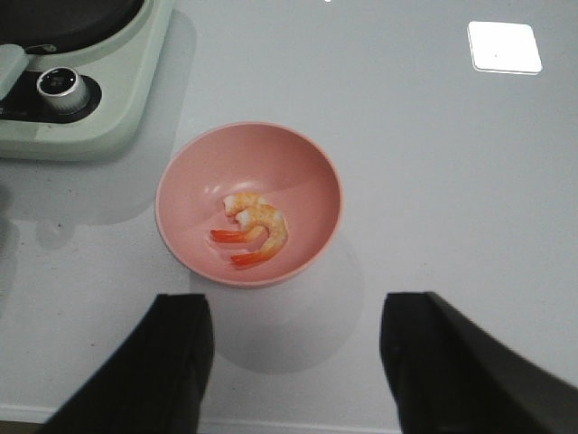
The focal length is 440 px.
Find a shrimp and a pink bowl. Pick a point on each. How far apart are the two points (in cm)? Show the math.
Shrimp: pixel (259, 216), depth ≈ 35.5 cm
Pink bowl: pixel (267, 158), depth ≈ 36.8 cm
Gap in the image plane ≈ 4.8 cm
Depth gap = 36.8 - 35.5 = 1.3 cm
Distance = sqrt(gap in the image plane^2 + depth gap^2) = sqrt(4.8^2 + 1.3^2) = 5.0 cm
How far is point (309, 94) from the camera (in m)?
0.446
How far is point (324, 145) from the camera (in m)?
0.417
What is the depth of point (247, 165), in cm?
37.2
